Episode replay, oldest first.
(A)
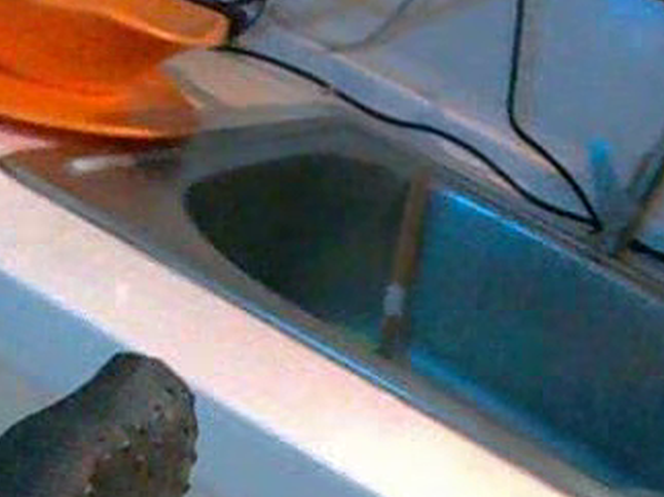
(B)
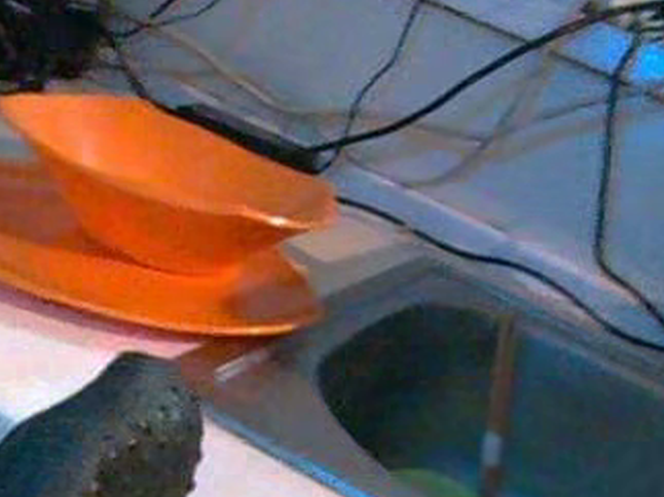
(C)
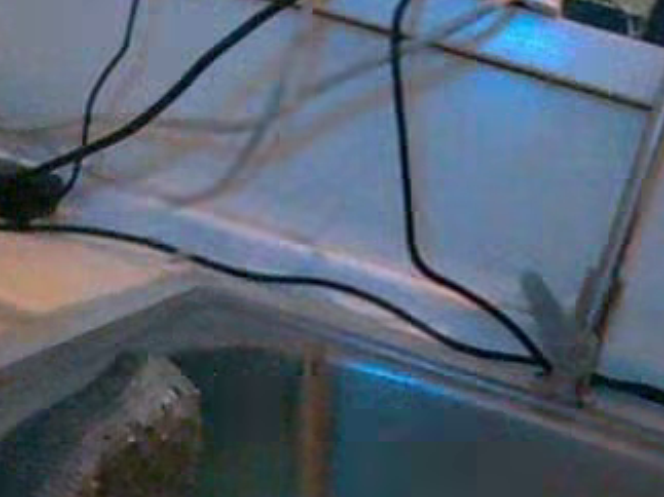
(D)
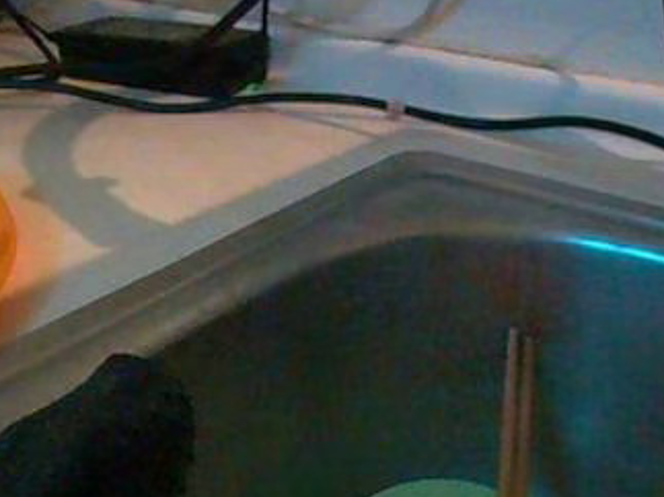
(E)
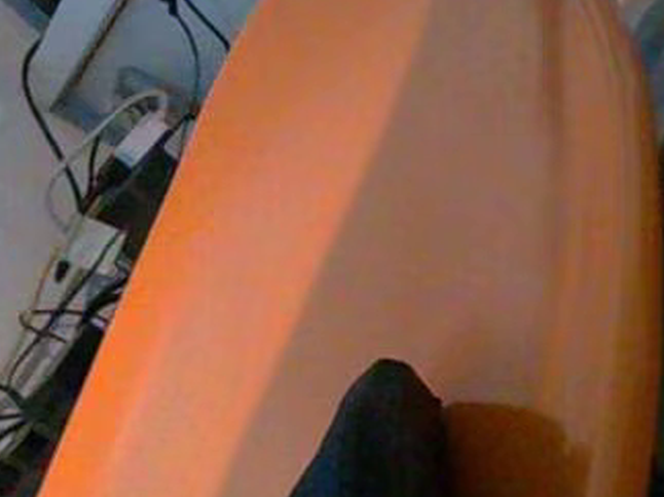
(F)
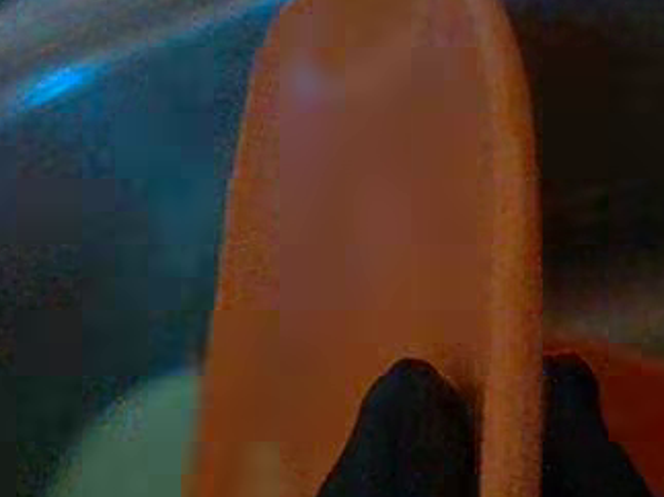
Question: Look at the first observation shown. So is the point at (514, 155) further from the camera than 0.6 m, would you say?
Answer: yep

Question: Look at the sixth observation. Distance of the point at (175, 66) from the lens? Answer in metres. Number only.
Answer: 0.33

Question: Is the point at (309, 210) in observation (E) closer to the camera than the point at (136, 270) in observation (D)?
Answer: yep

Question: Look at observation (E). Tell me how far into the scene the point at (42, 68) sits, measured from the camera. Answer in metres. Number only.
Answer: 0.85

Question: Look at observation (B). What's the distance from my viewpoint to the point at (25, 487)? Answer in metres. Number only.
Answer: 0.07

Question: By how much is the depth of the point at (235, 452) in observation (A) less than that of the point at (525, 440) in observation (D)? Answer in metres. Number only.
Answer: 0.07

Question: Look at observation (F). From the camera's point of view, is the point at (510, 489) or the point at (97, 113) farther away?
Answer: point at (97, 113)

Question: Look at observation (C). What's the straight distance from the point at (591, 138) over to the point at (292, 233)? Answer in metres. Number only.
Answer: 0.23

